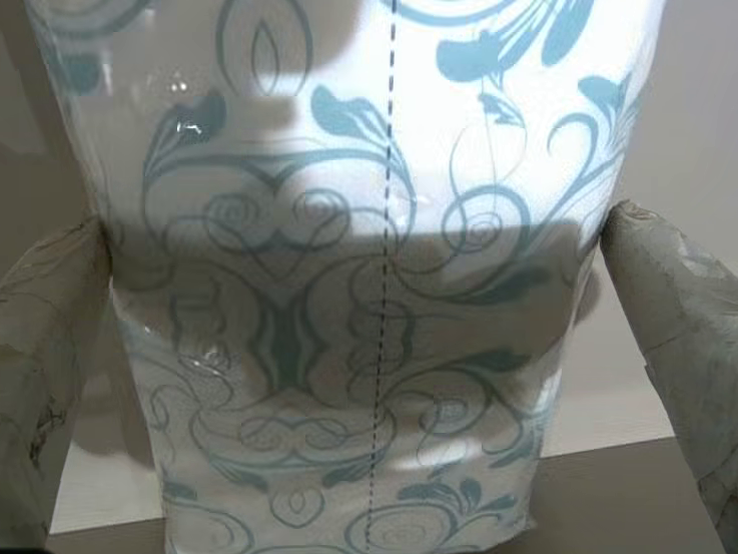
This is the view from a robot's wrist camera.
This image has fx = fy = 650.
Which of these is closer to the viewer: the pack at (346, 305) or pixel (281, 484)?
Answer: The pack at (346, 305) sits closer.
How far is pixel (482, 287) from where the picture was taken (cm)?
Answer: 10.5 centimetres, roughly.
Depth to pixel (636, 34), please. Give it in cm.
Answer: Around 8.5 centimetres.
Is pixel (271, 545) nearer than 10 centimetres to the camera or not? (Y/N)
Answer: N
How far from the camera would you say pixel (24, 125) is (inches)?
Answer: That's 4.7 inches.
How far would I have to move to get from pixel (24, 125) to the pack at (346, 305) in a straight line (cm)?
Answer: I get 7.4 centimetres.
